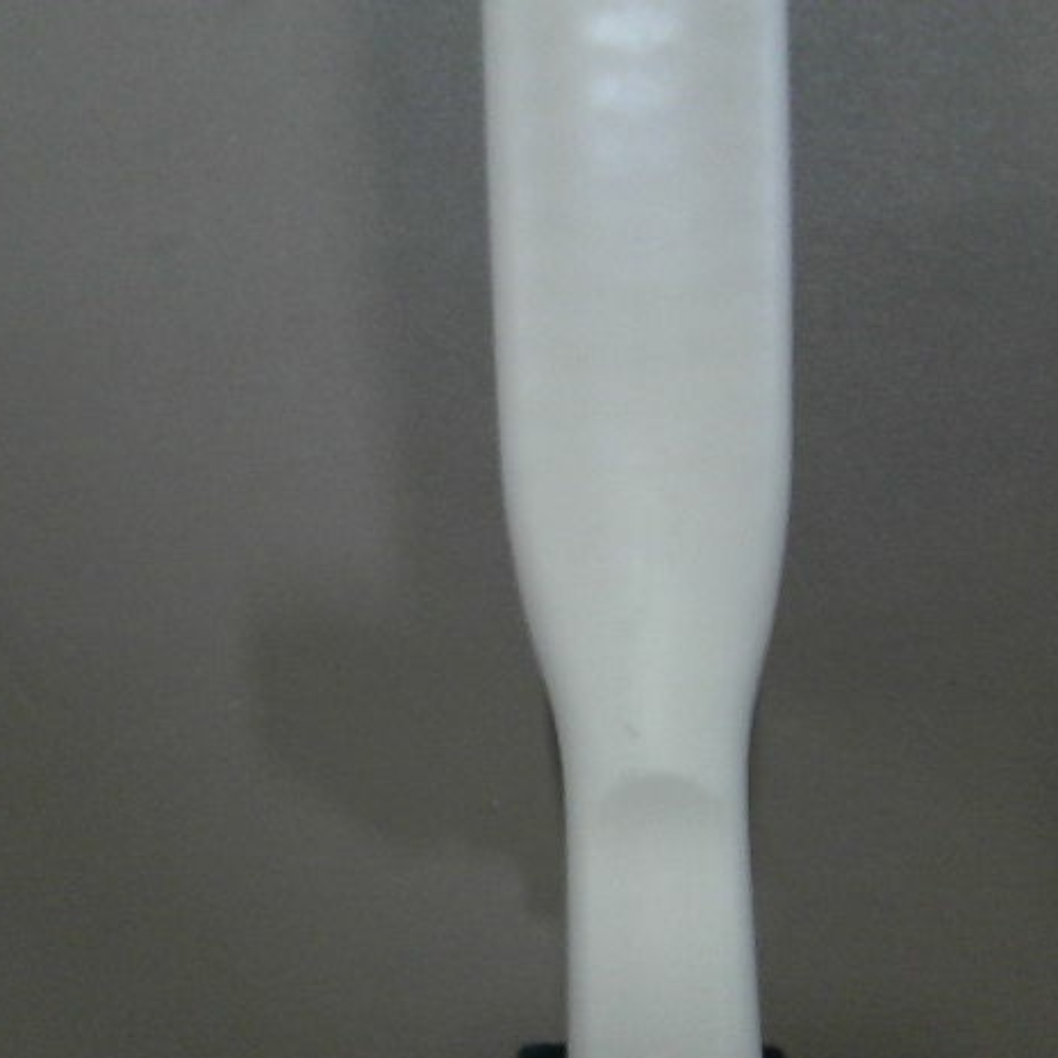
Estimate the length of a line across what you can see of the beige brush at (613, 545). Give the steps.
True span ≈ 3.8 cm
Opposite edges: (512, 548), (783, 542)
Span in the image = √((783 - 512)² + (548 - 542)²) = 271 px
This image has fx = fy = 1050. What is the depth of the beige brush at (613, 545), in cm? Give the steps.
Depth = focal length × true span / span in the image = 1050 × 3.8 / 271 = 14.7 cm
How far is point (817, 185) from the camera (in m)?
0.191
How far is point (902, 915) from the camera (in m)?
0.198
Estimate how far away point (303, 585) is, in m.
0.207
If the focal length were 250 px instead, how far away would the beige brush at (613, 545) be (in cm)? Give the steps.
Depth = focal length × true span / span in the image = 250 × 3.8 / 271 = 3.5 cm
